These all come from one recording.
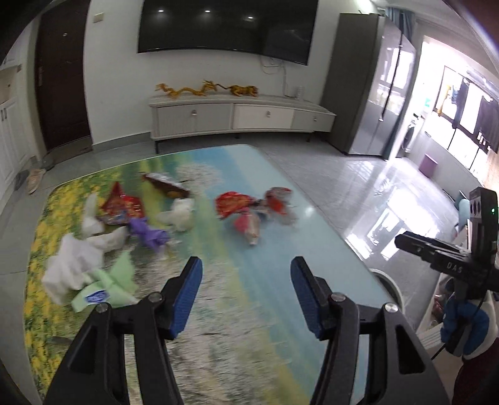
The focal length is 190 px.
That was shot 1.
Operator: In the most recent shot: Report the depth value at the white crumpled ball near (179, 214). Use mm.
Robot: 275
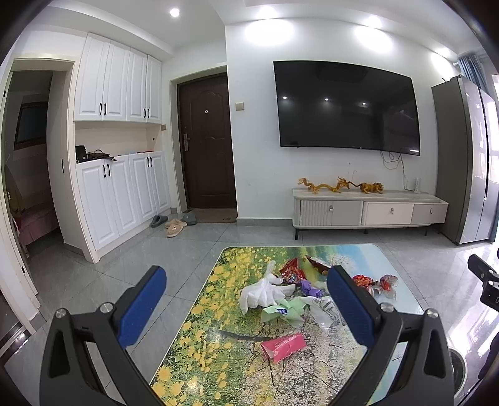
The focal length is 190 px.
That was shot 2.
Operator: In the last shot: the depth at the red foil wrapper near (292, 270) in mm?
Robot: 483
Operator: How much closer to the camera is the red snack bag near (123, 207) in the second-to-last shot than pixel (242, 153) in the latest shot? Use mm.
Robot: 1607
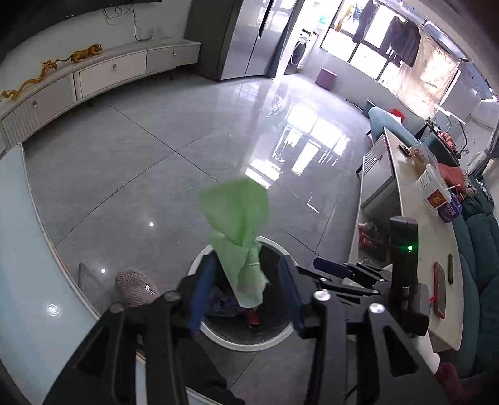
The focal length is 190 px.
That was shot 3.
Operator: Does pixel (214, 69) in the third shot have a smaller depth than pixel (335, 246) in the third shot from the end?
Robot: Nope.
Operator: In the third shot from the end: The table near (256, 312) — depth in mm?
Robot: 207
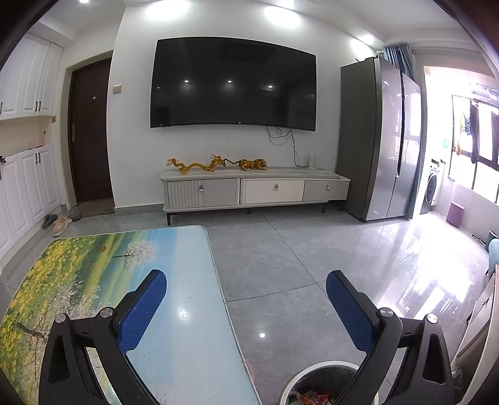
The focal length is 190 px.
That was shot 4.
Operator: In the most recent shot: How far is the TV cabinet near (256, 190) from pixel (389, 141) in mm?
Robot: 1404
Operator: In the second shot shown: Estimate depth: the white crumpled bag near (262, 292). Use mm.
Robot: 364
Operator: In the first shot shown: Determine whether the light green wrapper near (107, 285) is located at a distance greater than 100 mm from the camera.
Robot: Yep.
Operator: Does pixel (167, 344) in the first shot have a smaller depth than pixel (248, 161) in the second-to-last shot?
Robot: Yep.
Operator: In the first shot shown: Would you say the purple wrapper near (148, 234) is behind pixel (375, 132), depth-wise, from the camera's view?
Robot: Nope.
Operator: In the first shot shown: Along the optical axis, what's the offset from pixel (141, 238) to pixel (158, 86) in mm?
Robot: 860
